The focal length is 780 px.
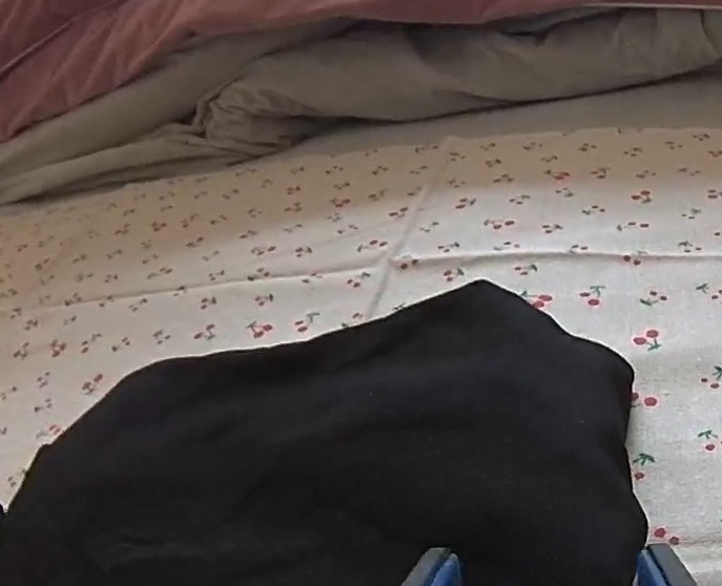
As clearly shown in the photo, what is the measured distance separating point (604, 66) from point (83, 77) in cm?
50.8

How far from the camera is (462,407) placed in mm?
289

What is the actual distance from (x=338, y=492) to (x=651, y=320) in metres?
0.17

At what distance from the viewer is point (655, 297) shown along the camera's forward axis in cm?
36.5

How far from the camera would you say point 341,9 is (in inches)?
25.24

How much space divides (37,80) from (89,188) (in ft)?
0.49

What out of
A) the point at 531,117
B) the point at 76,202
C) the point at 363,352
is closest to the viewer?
the point at 363,352

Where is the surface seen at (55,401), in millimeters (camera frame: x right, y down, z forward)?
(-185, 59, 444)

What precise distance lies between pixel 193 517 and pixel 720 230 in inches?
12.23

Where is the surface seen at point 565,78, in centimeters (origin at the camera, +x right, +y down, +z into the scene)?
(16.0, -17.9, 61.5)

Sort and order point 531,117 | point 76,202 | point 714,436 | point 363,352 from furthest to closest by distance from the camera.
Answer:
1. point 76,202
2. point 531,117
3. point 363,352
4. point 714,436

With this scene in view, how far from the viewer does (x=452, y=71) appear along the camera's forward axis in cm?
63.6

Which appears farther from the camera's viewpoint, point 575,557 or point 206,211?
point 206,211

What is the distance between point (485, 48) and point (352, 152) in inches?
5.43

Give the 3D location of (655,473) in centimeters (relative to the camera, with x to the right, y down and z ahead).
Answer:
(10.7, 6.6, 27.1)

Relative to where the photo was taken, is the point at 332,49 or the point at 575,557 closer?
the point at 575,557

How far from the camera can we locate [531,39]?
62.1cm

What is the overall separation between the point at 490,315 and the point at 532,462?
0.313 feet

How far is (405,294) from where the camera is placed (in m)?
0.43

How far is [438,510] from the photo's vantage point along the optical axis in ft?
0.82

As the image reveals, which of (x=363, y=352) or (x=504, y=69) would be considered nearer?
(x=363, y=352)

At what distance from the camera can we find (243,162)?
712 millimetres

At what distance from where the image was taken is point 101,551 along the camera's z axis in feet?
0.90
